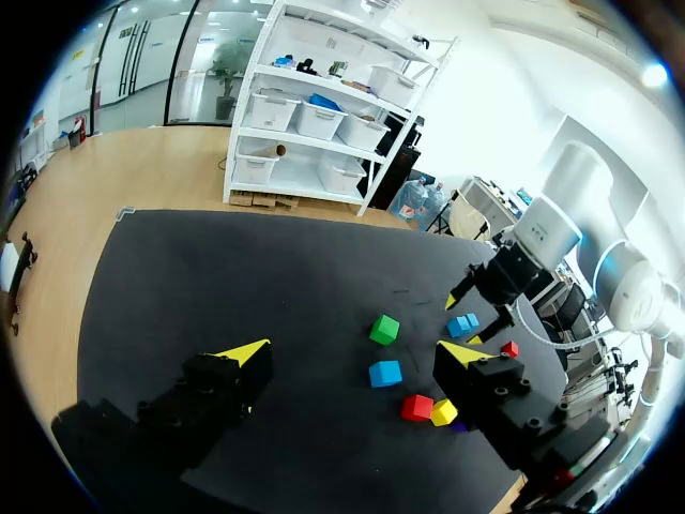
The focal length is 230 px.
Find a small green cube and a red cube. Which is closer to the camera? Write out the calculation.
Small green cube: pixel (383, 332), depth ≈ 30.1 cm
Red cube: pixel (417, 407), depth ≈ 23.6 cm
Depths: 23.6 < 30.1
Answer: red cube
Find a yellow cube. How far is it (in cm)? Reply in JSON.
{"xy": [443, 414], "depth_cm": 23.8}
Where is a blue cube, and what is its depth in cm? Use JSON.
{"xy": [386, 374], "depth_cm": 25.7}
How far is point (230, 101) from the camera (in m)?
2.120
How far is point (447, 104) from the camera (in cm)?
180.0
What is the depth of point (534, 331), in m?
0.549
